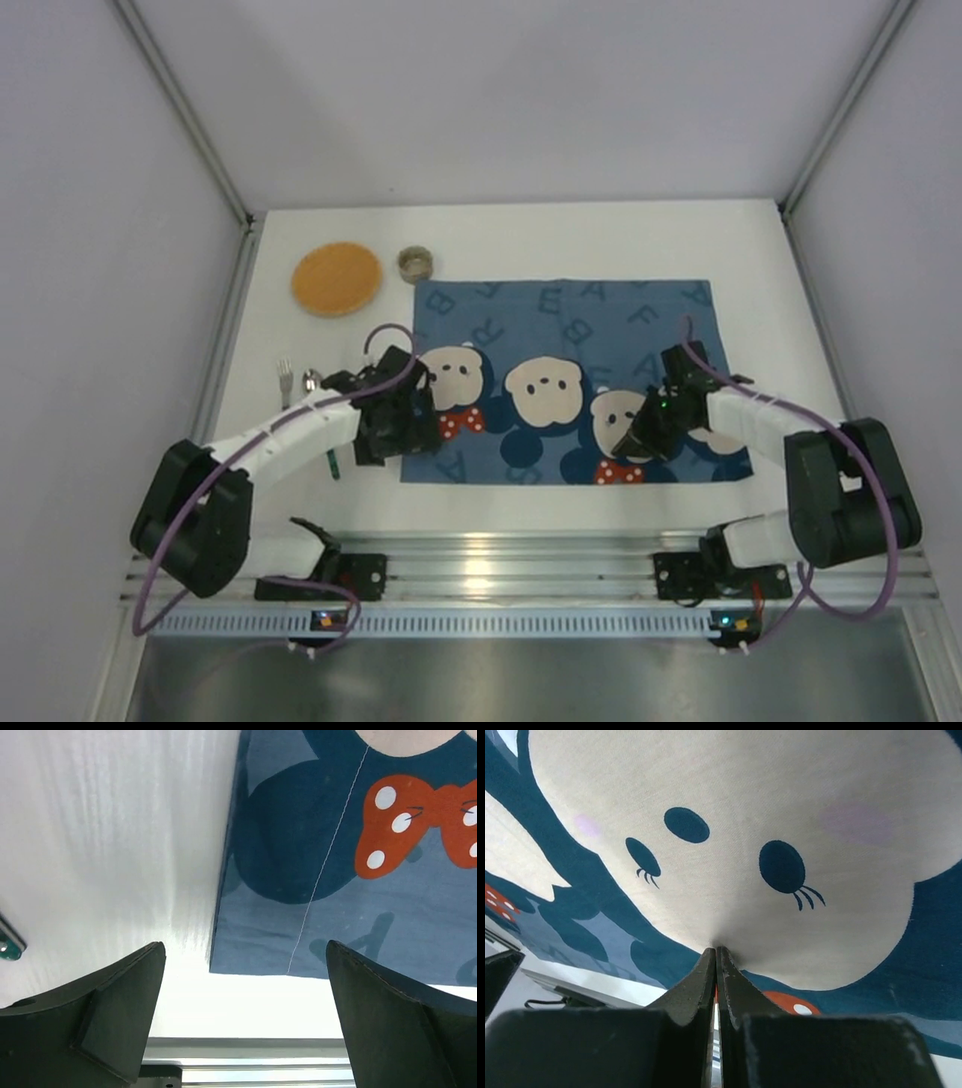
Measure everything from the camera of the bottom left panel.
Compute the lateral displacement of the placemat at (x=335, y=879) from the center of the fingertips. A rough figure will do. right by 47 mm
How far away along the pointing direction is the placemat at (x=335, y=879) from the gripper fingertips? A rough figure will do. about 28 mm
